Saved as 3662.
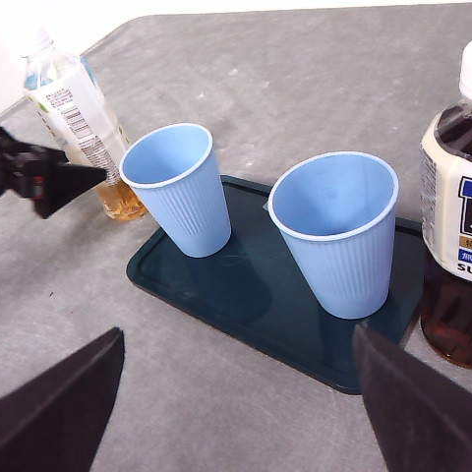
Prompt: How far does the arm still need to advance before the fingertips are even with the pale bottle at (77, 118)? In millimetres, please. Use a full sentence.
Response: The pale bottle at (77, 118) lies ahead of the gripper tips, along the gripper axis, by 291mm.

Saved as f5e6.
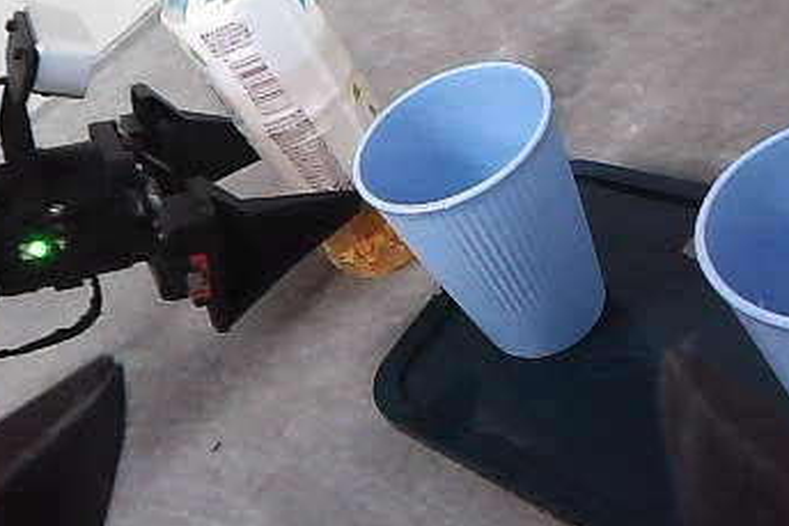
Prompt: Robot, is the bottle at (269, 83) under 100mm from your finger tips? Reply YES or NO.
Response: NO

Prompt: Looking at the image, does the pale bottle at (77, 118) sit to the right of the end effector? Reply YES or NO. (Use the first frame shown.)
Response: NO

